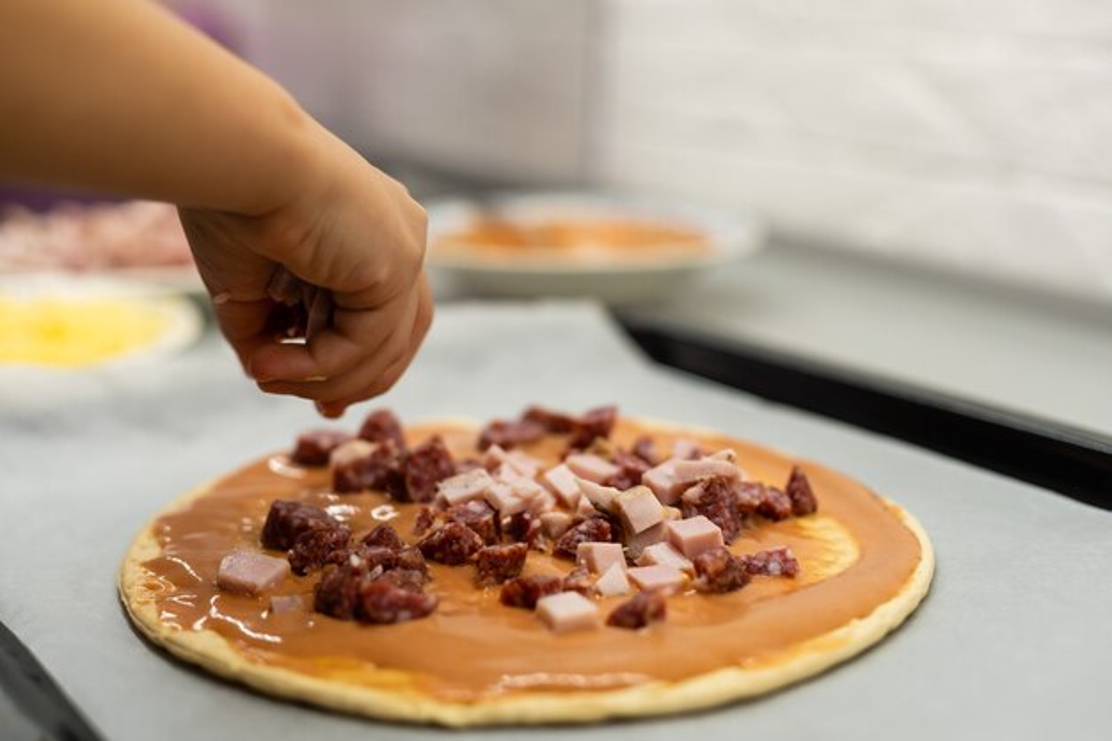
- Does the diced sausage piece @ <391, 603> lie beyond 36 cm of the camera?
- yes
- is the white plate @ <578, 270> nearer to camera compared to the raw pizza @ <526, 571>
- no
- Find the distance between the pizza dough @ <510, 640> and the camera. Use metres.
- I'd estimate 0.607 m.
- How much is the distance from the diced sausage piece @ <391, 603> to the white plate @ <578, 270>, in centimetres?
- It comes to 38.0 cm.
